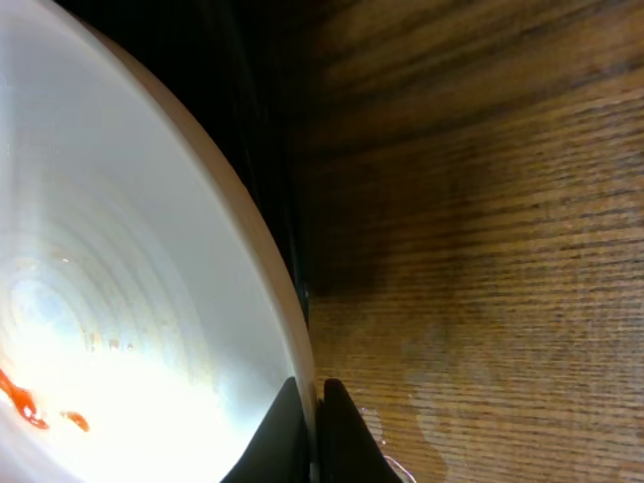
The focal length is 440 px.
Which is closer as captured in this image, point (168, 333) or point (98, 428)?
point (168, 333)

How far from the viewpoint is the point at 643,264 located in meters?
0.081

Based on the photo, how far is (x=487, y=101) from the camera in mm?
83

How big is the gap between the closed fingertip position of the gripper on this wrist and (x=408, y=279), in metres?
0.036

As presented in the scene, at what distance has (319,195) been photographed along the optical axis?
0.108 meters

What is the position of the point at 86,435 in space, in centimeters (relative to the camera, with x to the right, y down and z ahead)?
(-8.0, 6.6, 14.5)

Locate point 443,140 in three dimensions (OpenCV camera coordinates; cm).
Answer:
(2.5, -2.1, 8.9)

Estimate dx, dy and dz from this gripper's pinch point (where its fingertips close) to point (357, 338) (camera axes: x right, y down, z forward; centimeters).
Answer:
(1.2, -0.8, 2.4)

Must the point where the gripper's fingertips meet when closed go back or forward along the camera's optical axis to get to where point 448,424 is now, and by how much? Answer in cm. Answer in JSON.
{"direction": "forward", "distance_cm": 2.1}

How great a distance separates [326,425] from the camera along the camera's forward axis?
71 millimetres

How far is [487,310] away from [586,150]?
3.9 cm

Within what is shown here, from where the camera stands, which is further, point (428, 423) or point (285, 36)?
point (428, 423)

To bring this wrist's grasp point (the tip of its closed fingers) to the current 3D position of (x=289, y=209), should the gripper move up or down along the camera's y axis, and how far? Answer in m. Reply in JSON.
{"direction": "up", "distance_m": 0.043}

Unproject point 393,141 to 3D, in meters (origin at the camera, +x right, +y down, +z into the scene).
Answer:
(0.015, -0.022, 0.094)

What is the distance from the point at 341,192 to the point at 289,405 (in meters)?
0.050

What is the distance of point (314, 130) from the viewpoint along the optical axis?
10.2cm

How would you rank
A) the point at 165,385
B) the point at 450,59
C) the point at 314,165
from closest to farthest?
the point at 450,59
the point at 314,165
the point at 165,385

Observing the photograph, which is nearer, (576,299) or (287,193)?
(576,299)

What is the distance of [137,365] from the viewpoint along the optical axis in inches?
5.04

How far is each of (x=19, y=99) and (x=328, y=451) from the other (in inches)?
4.60

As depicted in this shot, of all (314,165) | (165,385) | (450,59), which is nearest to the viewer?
(450,59)

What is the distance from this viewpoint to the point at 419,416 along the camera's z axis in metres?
0.119

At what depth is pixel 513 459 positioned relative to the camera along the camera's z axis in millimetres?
110

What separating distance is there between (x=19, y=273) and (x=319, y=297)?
0.100 m

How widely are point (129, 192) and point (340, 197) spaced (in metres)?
0.054

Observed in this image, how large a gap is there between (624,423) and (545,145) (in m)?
0.062

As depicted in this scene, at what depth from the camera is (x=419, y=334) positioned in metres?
0.109
